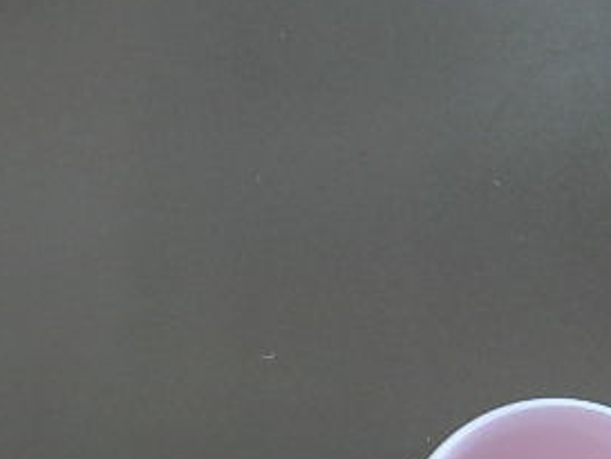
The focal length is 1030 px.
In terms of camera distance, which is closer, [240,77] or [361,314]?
[361,314]

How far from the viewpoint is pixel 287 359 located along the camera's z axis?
1.074 ft

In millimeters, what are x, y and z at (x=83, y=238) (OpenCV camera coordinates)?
(-71, 3, 348)

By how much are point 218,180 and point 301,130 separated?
31 millimetres

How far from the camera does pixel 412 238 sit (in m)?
0.330

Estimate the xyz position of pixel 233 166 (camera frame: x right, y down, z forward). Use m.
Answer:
(-0.023, -0.020, 0.346)

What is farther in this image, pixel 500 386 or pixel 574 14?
pixel 574 14

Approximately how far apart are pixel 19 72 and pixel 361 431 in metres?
0.167

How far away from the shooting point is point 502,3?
0.344 meters

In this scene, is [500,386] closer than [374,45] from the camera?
Yes

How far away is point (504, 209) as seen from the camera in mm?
328

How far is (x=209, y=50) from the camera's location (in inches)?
14.05

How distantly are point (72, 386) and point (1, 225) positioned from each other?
59 millimetres

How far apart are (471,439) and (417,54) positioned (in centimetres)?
15.0

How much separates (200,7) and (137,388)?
0.129m

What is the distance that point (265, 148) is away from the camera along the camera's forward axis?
345mm

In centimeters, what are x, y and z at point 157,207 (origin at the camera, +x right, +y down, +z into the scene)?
(-4.8, -0.7, 34.7)

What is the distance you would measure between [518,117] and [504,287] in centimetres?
5.6

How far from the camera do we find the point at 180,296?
0.338m

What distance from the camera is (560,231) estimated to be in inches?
12.71

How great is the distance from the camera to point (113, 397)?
0.334 m
